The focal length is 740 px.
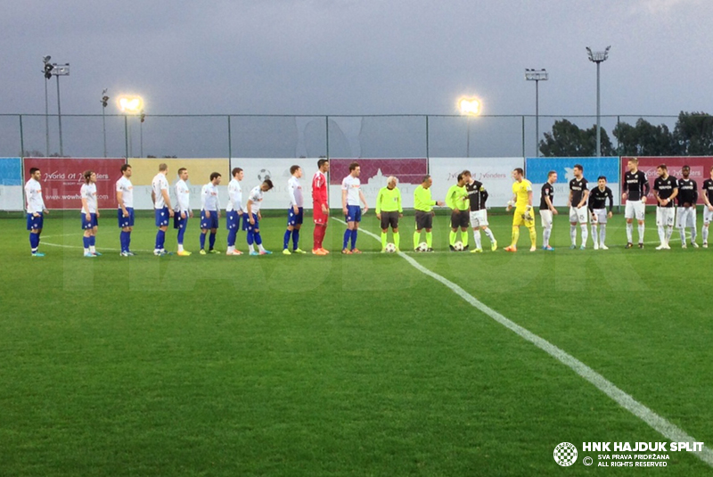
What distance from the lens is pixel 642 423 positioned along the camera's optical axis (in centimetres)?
481

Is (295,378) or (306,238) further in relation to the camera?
(306,238)

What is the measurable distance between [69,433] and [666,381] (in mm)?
4383

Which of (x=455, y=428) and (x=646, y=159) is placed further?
(x=646, y=159)

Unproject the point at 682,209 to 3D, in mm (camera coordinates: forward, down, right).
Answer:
(17766, -702, 7778)

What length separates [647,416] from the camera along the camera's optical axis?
16.2 feet

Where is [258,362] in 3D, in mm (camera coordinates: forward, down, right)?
(6621, 1102, -876)

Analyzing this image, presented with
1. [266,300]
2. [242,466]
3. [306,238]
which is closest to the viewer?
[242,466]

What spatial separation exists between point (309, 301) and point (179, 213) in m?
7.89

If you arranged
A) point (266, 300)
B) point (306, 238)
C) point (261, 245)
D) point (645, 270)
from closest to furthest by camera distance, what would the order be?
point (266, 300) → point (645, 270) → point (261, 245) → point (306, 238)

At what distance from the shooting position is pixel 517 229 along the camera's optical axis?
58.2 ft

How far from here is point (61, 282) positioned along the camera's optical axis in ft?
40.2

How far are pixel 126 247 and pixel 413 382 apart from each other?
1224 cm

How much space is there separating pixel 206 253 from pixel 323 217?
2.94m

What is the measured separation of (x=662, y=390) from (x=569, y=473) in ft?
6.00

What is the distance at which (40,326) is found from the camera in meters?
8.40

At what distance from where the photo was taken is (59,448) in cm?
451

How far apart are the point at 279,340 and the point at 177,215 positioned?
10.1 metres

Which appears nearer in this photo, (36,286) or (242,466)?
(242,466)

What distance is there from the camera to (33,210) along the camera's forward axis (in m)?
16.8

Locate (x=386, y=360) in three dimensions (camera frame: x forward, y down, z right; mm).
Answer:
(6629, 1088, 266)

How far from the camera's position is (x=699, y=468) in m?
4.11

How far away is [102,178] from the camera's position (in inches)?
1374
